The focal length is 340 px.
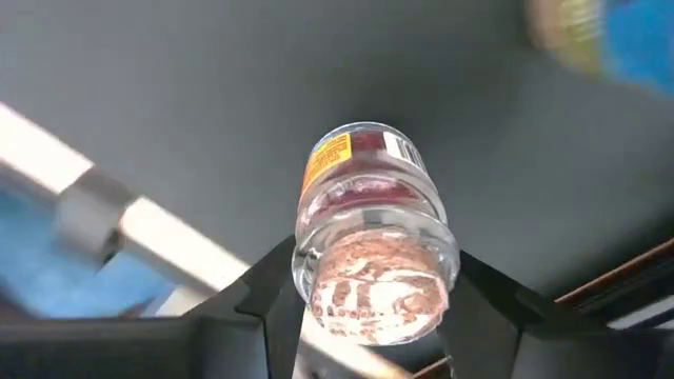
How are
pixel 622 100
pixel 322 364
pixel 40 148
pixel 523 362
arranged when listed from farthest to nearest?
1. pixel 322 364
2. pixel 40 148
3. pixel 622 100
4. pixel 523 362

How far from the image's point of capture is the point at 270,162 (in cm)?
14.2

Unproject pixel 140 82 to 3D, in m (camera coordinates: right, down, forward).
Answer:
(-0.078, -0.043, 0.133)

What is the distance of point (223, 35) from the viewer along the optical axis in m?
0.12

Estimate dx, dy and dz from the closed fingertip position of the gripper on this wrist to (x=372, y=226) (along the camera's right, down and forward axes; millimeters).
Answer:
(-3, -11, -33)

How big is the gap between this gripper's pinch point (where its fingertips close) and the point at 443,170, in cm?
4.6

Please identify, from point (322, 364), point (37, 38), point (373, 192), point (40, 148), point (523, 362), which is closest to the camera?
point (523, 362)

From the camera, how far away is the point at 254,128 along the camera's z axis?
136 mm

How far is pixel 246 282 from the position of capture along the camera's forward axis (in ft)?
0.24

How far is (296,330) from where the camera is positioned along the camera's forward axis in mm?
85

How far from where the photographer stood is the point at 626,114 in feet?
0.37

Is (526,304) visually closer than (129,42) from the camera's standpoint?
Yes

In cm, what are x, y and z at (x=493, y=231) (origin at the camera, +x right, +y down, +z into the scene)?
(6.4, 1.6, 14.1)

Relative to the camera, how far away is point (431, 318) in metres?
0.08

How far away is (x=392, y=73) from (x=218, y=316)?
0.09 meters

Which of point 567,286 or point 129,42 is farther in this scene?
point 567,286

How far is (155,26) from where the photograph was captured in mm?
122

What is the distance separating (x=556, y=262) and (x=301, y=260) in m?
0.12

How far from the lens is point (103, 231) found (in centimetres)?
16.9

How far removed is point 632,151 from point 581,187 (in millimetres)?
19

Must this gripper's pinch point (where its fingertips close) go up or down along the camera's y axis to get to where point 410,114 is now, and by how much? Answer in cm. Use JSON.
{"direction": "up", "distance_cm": 4.6}

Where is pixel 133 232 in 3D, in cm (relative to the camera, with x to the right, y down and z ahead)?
(-10.4, 2.1, 17.3)

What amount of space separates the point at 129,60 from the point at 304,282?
4.44 inches

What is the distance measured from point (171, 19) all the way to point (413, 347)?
0.612 ft

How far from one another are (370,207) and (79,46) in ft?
0.43

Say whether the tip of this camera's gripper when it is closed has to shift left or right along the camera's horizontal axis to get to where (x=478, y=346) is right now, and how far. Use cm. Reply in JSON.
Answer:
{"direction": "right", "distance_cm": 2.1}

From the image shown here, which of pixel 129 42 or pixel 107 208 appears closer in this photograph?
pixel 129 42
